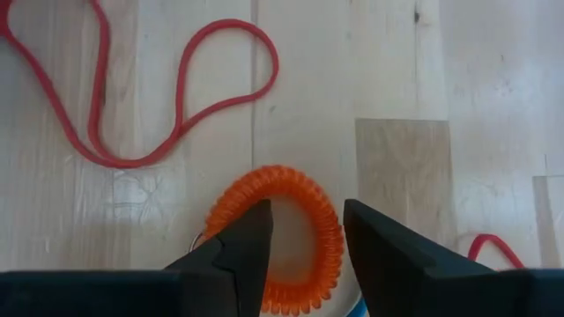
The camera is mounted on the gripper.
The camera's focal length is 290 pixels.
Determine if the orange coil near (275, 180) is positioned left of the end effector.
Yes

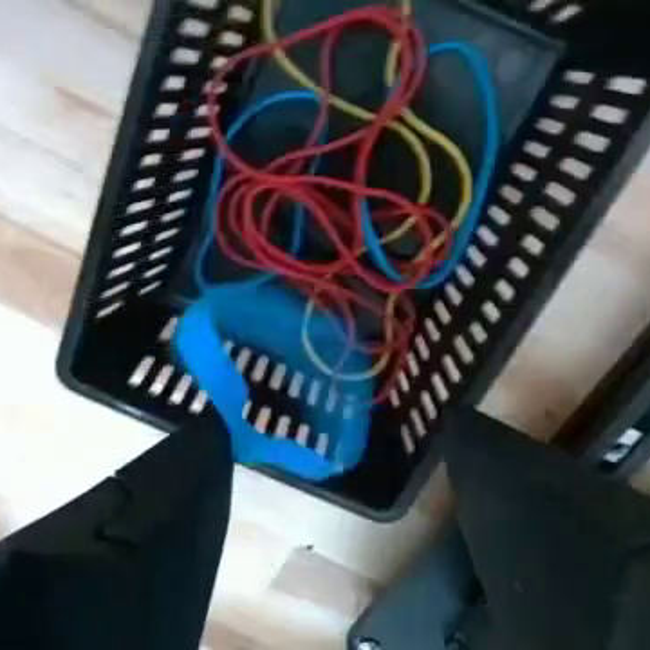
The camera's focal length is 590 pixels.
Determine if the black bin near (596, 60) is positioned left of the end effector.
No

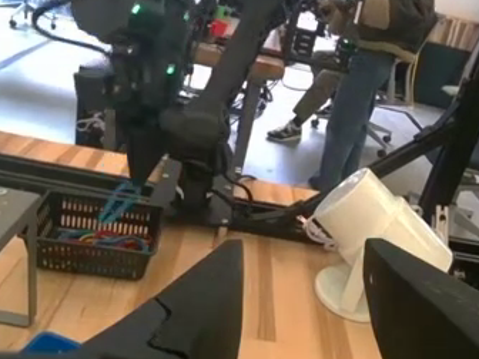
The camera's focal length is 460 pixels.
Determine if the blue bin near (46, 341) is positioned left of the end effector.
Yes

